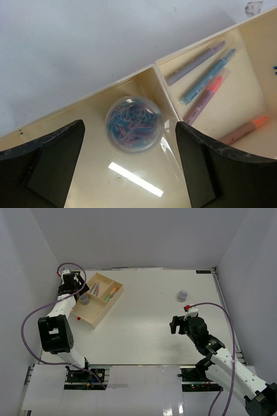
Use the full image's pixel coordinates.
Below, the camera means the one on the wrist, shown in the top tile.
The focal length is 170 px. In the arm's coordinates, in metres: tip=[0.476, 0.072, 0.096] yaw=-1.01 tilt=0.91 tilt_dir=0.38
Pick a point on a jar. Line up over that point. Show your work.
Jar: pixel (134, 125)
Where the gripper would land: (126, 123)
Offset right in the picture ~ 0.008 m
Offset up in the picture ~ -0.002 m
Picture right, in the arm's axes = (cos(yaw), sin(yaw)) = (cos(-1.01), sin(-1.01)) = (0.532, -0.847)
Picture up, in the arm's axes = (-sin(yaw), cos(yaw)) = (0.847, 0.532)
Move = offset right * picture right + offset up * picture up = 0.008 * (0.532, -0.847) + (-0.002) * (0.847, 0.532) = (0.003, -0.008) m
New position = tip + move = (0.476, 0.072) + (0.003, -0.008) = (0.479, 0.064) m
Length of the move = sqrt(0.003**2 + (-0.008)**2) = 0.009 m
Lined up before moving (within 0.02 m)? 0.009 < 0.02, so yes
